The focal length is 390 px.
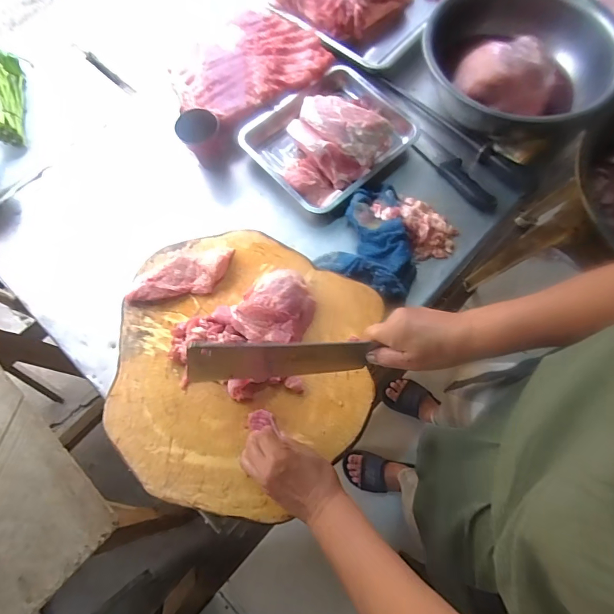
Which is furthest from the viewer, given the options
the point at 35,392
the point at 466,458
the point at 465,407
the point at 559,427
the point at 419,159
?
the point at 35,392

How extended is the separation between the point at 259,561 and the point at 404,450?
0.533 meters

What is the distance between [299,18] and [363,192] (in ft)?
1.658

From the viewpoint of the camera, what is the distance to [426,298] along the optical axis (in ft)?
2.326

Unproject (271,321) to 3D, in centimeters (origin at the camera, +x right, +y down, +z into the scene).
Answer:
(-5.0, 2.1, 56.1)

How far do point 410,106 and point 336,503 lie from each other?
80.4 centimetres

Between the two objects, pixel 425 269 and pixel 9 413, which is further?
pixel 425 269

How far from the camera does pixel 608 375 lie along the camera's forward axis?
0.251 metres

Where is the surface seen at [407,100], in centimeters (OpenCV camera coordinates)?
(22.1, -45.4, 86.2)

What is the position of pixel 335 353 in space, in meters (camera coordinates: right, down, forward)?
(0.034, 0.055, 0.465)

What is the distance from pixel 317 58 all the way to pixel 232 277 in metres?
0.541

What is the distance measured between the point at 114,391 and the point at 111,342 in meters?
0.154

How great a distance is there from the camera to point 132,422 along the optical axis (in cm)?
54.1

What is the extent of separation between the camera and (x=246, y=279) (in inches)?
24.56

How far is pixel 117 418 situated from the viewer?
0.543 m

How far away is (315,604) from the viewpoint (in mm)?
1107

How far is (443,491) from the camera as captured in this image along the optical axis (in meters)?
0.456

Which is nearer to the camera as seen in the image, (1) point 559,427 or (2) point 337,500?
(1) point 559,427

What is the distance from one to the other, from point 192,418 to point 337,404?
0.202 meters

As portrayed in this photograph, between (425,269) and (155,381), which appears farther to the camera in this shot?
(425,269)

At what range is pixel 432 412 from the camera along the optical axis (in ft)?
3.843

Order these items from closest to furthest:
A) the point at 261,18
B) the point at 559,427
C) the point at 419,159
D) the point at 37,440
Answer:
the point at 559,427, the point at 37,440, the point at 419,159, the point at 261,18

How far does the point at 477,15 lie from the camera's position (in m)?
0.828
